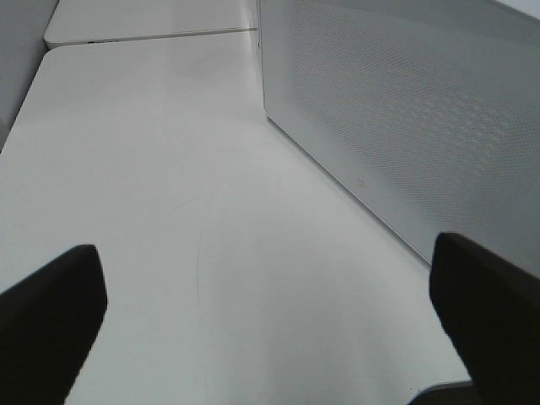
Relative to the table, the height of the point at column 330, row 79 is 12 centimeters.
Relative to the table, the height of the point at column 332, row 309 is 0 centimeters.
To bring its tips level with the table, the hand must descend 24 centimeters.
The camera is 36 centimeters above the table.
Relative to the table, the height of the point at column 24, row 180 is 0 centimeters.
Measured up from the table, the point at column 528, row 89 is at 21 centimeters.
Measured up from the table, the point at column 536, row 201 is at 14 centimeters.
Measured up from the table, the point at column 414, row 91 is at 16 centimeters.
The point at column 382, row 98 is 14 centimeters above the table.
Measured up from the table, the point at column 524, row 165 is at 16 centimeters.
